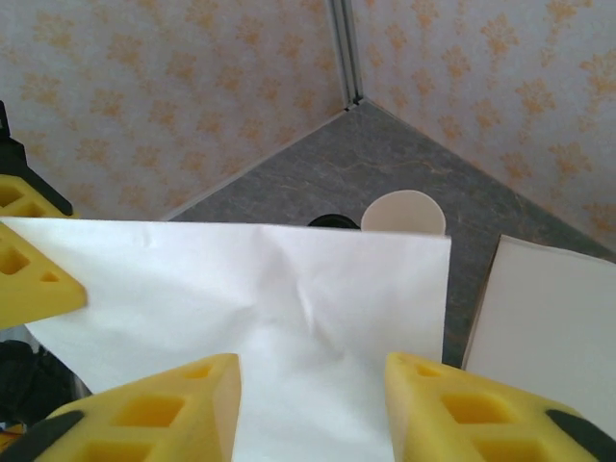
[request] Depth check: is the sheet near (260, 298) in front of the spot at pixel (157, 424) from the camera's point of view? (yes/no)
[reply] No
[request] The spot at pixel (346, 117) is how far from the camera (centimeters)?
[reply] Relative to the camera, the spot at pixel (346, 117) sits at a depth of 82.3 centimeters.
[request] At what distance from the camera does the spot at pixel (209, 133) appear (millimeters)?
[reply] Looking through the camera, the spot at pixel (209, 133) is about 776 millimeters away.
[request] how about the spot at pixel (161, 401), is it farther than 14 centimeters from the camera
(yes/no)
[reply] No
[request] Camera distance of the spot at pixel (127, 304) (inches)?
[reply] Along the camera's viewing axis, the spot at pixel (127, 304) is 6.1 inches out.
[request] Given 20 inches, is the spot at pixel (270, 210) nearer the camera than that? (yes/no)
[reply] No
